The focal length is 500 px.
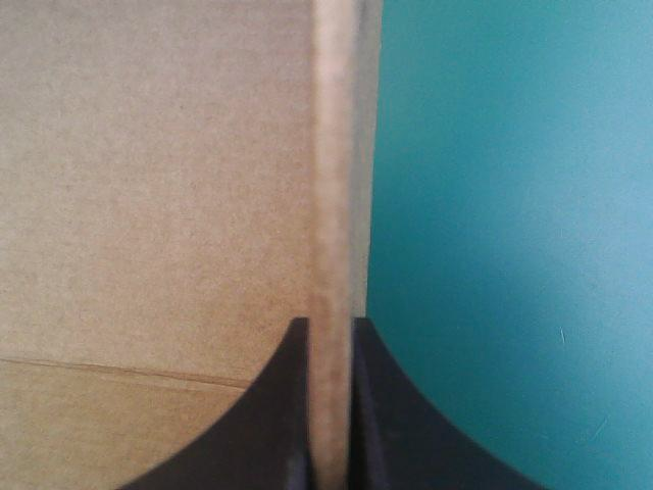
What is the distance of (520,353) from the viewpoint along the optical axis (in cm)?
34.0

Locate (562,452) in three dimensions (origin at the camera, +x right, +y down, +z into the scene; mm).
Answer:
(146, 143, 314)

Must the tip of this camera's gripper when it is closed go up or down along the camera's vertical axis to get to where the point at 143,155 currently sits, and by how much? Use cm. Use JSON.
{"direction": "up", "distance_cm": 5.5}

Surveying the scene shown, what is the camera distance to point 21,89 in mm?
180

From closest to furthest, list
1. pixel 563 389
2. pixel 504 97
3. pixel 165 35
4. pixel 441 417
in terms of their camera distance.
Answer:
1. pixel 441 417
2. pixel 165 35
3. pixel 563 389
4. pixel 504 97

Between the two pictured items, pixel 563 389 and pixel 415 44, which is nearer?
pixel 563 389

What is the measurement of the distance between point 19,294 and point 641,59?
0.40 meters

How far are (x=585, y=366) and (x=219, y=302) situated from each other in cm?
25.3

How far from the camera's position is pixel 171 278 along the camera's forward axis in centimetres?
18.4

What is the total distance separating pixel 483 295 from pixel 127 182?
0.27m

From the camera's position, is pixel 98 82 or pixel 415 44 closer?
pixel 98 82

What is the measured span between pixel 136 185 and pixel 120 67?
4.0 cm

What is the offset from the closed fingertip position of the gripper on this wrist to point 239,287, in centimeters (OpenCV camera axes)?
(-3.2, -0.8, 5.8)

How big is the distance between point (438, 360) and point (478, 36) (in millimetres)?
262

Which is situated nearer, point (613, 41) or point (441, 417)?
point (441, 417)

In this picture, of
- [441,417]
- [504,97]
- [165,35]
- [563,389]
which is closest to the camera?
[441,417]

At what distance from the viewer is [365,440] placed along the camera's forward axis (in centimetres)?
7.3

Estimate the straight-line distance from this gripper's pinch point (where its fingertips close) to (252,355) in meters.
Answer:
0.07

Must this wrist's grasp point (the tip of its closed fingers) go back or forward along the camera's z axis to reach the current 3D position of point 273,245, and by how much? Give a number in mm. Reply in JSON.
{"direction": "forward", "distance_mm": 53}

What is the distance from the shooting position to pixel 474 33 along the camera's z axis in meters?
0.42

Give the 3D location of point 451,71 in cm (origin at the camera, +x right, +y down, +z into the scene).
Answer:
(10.4, -12.4, 42.0)

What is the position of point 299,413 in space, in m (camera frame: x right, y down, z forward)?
(-0.004, 0.030, 0.079)

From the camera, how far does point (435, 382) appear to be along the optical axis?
0.36 meters

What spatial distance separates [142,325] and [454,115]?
30.5 centimetres

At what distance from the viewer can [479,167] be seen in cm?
38.7

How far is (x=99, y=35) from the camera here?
17.1cm

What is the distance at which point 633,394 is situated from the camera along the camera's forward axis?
30.6cm
